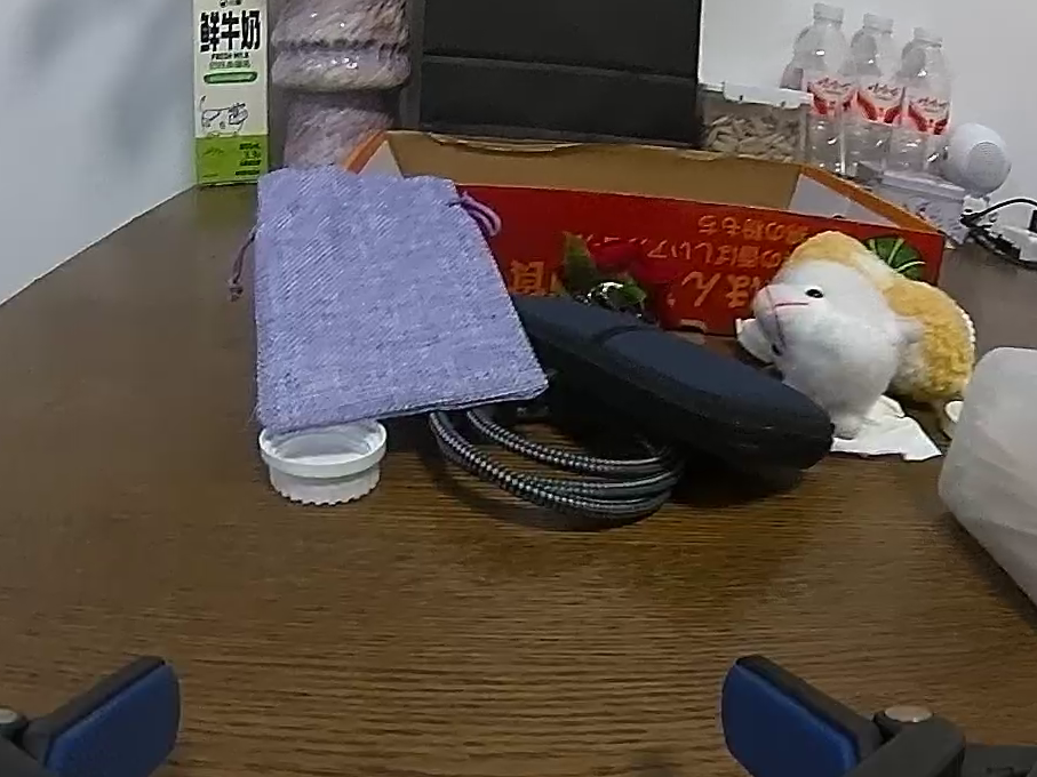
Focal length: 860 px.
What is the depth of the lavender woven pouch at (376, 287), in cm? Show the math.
True size ≈ 9.4 cm
Edges: (253, 305), (497, 271)
Size in pixels = sqrt((497 - 253)^2 + (305 - 271)^2) = 246 px
Distance from the camera = focal length * true size / size in pixels = 860 * 9.4 / 246 = 32.9 cm
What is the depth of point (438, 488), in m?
0.282
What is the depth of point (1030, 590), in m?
0.223
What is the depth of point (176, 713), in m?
0.137
